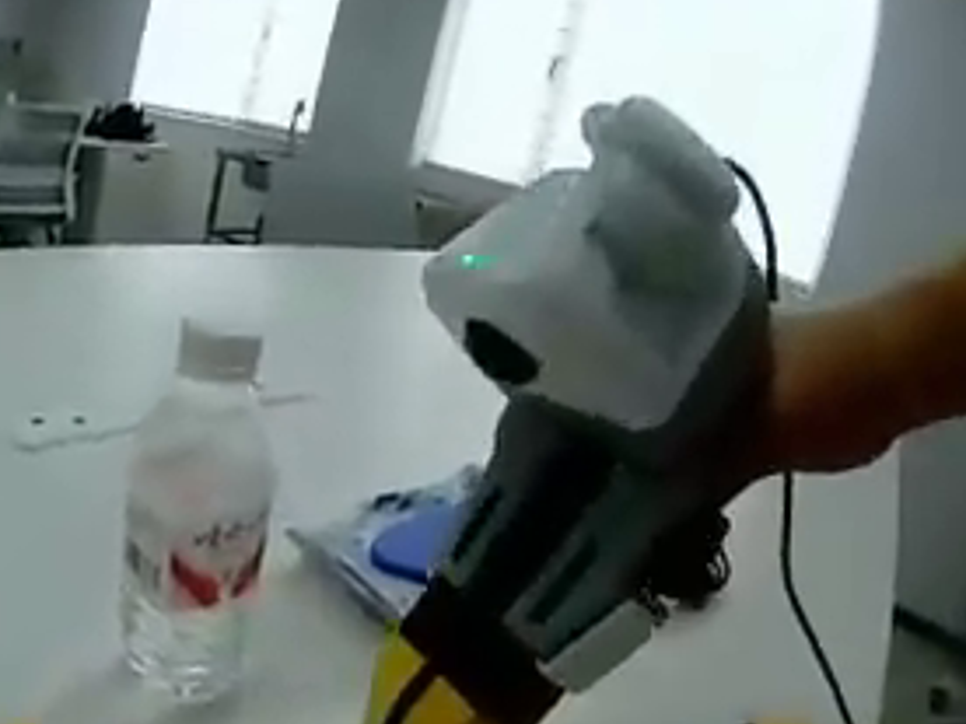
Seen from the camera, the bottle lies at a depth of 0.27 metres.
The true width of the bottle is 0.06 metres.
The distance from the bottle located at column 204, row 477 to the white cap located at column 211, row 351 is 0.05 metres.
